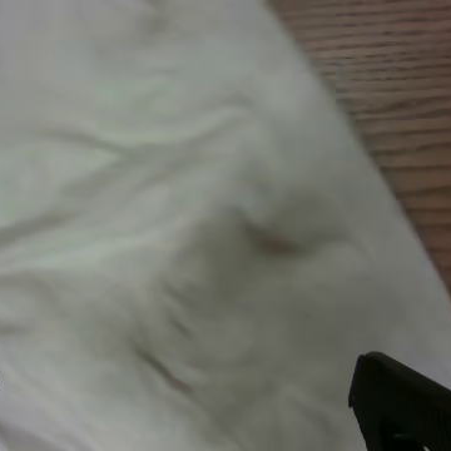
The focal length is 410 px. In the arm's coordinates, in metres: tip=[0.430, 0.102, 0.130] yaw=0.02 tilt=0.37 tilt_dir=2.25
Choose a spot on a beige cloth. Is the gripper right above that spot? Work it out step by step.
Beige cloth: pixel (84, 198)
Spot straight below the gripper: (229, 254)
Error right in the image ≈ -0.087 m
Error up in the image ≈ 0.029 m
Image right, in the arm's axes = (cos(yaw), sin(yaw)) = (cos(0.02), sin(0.02)) = (1.000, 0.020)
Image up, in the arm's axes = (-sin(yaw), cos(yaw)) = (-0.020, 1.000)
Move = error right × image right + error up × image up = -0.087 × (1.000, 0.020) + 0.029 × (-0.020, 1.000) = (-0.088, 0.027) m
Target = tip + move = (0.430, 0.102) + (-0.088, 0.027) = (0.342, 0.129) m
Length of the move = √((-0.088)² + 0.027²) = 0.092 m
Lined up (within 0.02 m)? 0.092 ≥ 0.02, so no
